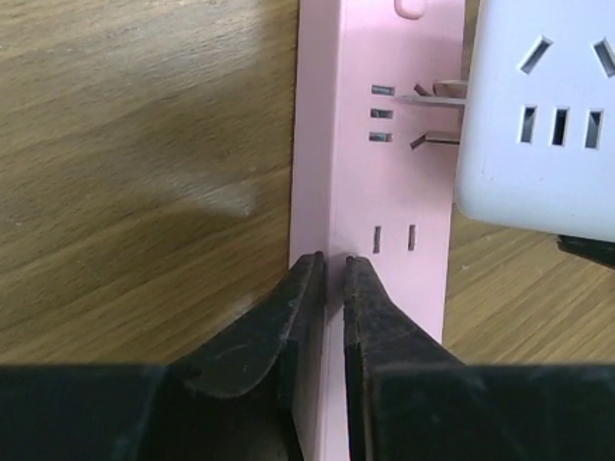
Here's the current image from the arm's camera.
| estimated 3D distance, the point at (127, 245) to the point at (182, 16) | 6.2cm. |
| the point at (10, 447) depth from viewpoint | 3.3cm. |
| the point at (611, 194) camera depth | 10.0cm. |
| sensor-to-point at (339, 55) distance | 13.9cm. |
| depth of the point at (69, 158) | 13.9cm. |
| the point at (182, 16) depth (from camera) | 14.5cm. |
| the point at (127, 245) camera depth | 14.9cm. |
